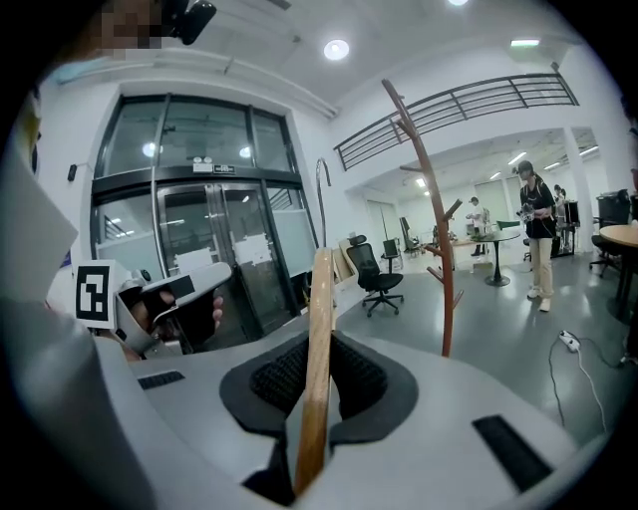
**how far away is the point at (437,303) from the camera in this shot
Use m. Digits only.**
1.88

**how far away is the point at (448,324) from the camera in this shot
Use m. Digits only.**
0.44

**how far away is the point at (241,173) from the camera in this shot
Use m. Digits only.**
2.14

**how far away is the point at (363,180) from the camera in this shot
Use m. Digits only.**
3.45

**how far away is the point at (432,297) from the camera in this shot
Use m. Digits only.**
2.11

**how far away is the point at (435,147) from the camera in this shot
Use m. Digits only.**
2.20

